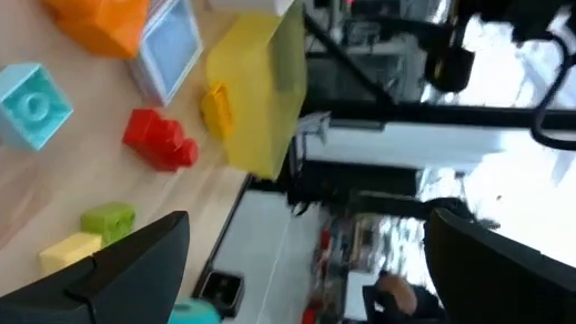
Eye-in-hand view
Were the light blue block at pixel column 21, row 105 swapped with the green block at pixel column 108, row 219, would the light blue block at pixel column 21, row 105 move toward the right side of the frame? Yes
Should I tell a person facing the camera to turn to their right from the green block at pixel column 108, row 219 to find the light blue block at pixel column 21, row 105? Yes
If a gradient fades the image to black at its bottom edge, which of the light blue block at pixel column 21, row 105 or the green block at pixel column 108, row 219 would be dimmed more? The green block
